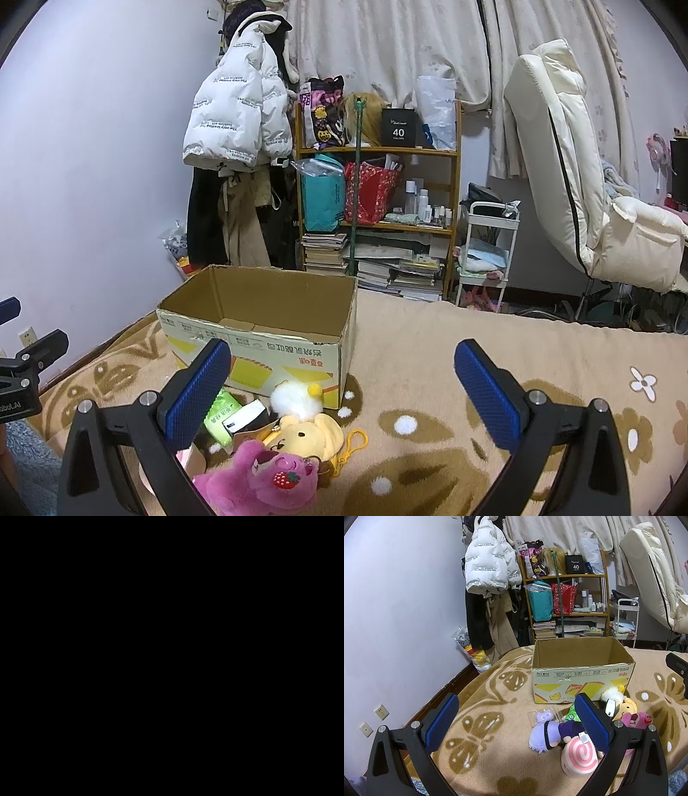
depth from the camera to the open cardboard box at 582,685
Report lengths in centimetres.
It's about 27.8 cm away.
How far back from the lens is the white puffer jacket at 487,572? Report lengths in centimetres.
I'd estimate 72.6 cm.
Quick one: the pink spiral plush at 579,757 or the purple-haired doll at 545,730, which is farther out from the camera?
the purple-haired doll
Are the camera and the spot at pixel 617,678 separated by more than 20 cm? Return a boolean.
True
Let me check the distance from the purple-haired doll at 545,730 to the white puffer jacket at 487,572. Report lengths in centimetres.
They're about 84.7 cm apart.
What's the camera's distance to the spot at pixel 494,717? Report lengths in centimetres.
It's about 34.0 cm away.
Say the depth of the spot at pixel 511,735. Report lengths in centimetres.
Its depth is about 27.5 cm.
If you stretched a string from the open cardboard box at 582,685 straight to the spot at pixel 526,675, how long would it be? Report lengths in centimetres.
Best guess: 22.7 cm.
